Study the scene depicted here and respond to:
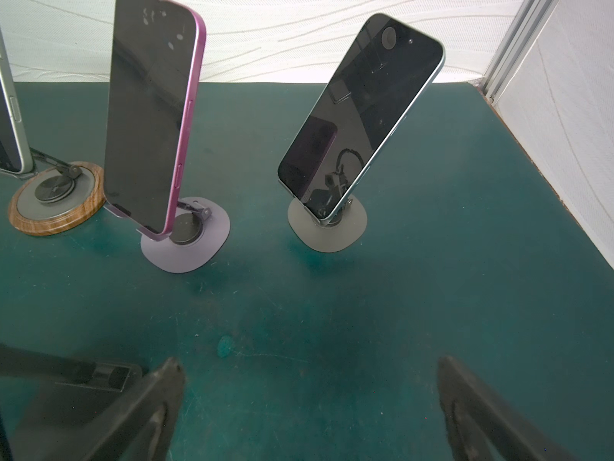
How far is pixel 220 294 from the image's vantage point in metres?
0.24

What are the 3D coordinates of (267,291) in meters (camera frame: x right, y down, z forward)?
(-0.035, 0.052, 0.240)

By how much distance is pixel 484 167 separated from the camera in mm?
331

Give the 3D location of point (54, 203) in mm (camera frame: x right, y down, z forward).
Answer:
(-265, -27, 274)

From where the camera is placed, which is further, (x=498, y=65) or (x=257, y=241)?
(x=498, y=65)

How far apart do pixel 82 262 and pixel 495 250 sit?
1.353 feet

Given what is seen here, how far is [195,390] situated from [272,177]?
0.700 feet

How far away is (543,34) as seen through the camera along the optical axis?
0.39m

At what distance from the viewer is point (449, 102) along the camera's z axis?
0.41 meters

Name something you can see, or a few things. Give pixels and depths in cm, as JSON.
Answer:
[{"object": "tabletop", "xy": [327, 304], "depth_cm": 23.4}]

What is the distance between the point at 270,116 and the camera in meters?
0.38

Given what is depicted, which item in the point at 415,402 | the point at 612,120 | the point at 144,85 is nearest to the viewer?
the point at 144,85

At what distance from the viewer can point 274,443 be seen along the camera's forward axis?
0.599ft

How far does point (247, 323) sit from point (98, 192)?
223mm

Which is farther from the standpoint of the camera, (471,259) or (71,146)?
(71,146)

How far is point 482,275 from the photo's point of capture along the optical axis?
9.94 inches

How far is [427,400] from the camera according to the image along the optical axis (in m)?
0.20

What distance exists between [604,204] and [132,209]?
518 millimetres
